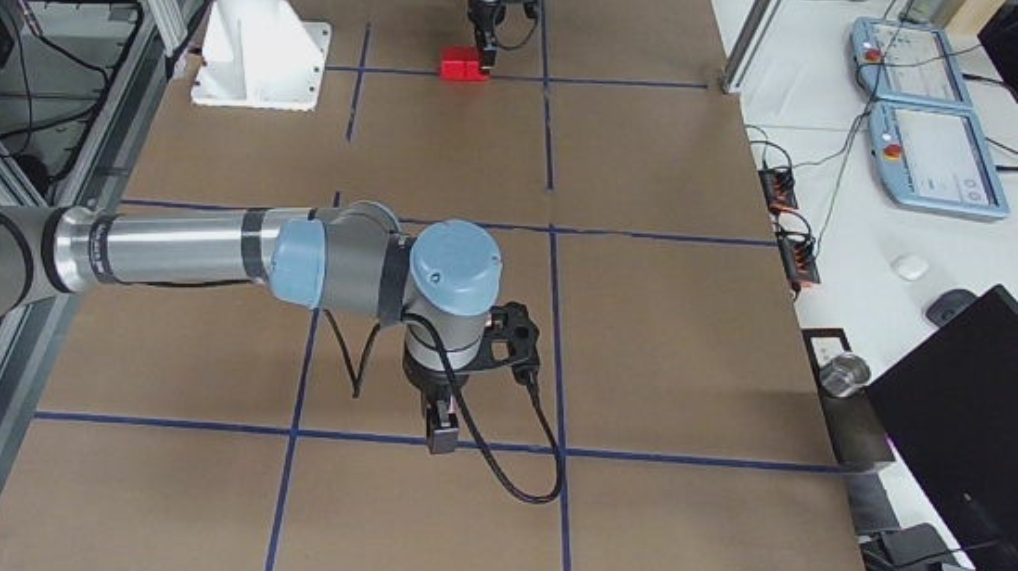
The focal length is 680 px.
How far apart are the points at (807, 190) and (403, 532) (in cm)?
108.4
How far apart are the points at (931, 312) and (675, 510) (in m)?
0.69
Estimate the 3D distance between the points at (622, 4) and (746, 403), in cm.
99.0
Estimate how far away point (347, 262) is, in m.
0.57
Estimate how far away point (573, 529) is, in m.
0.94
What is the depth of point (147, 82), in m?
2.64
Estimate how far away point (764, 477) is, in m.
0.98
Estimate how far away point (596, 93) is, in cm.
144.5
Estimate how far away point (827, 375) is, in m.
1.09
